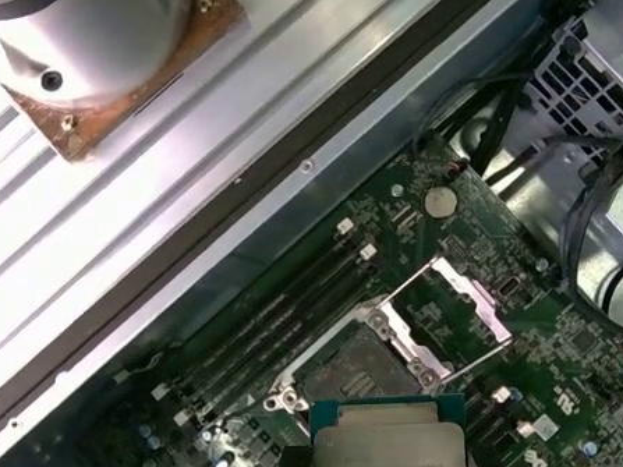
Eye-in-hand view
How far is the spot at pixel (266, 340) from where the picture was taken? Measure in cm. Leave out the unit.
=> 34.2
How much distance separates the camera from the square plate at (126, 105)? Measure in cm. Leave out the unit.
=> 38.2
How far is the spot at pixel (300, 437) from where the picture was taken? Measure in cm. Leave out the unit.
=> 33.4
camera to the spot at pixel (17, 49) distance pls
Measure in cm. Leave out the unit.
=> 33.0
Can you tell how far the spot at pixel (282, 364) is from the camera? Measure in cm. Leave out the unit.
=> 34.1
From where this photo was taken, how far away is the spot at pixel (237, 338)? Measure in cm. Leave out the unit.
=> 34.4
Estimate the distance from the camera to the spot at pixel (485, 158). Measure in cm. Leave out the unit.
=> 35.1
